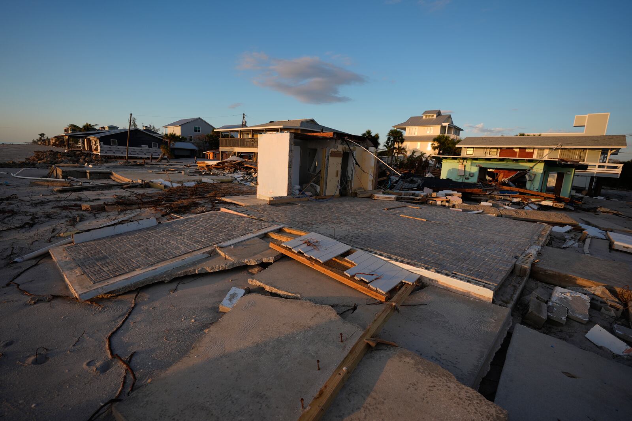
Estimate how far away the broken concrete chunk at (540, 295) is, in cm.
451.6
